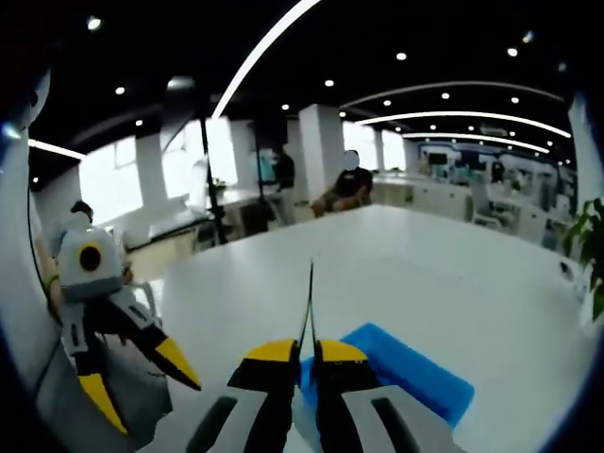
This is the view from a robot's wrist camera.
**Compare pixel x=210, y=262 with pixel x=338, y=279: which one is closer to the camera?
(A) pixel x=210, y=262
(B) pixel x=338, y=279**
(B)

**Distance of pixel x=432, y=293 from the lens?
(A) 22.0 centimetres
(B) 52.0 centimetres
(C) 33.8 centimetres**
(C)

**Say whether pixel x=137, y=227 sits closer to the lens than pixel x=370, y=253 does.
(A) No
(B) Yes**
(A)

**pixel x=394, y=320 further from lens than pixel x=238, y=96
(A) Yes
(B) No**
(B)

**What's the straight distance from pixel x=370, y=253 over to pixel x=137, y=227?
(A) 243.5 centimetres
(B) 449.0 centimetres**
(B)

